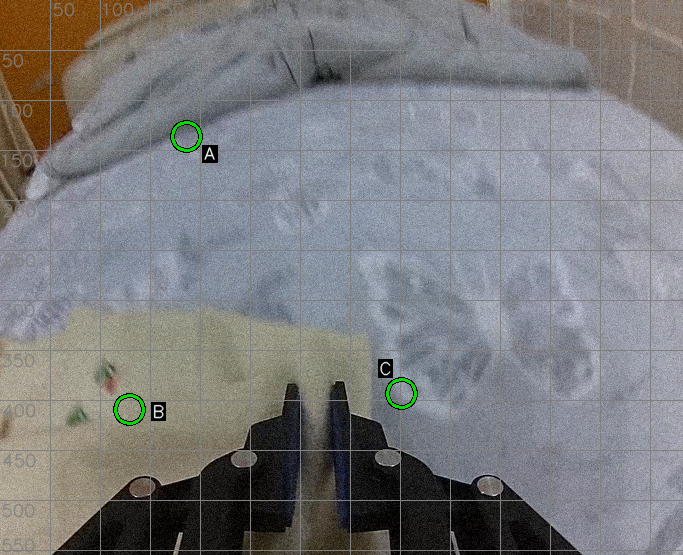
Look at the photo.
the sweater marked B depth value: 13.0 centimeters
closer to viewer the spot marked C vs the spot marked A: the spot marked C
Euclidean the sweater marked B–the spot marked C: 13.2 centimeters
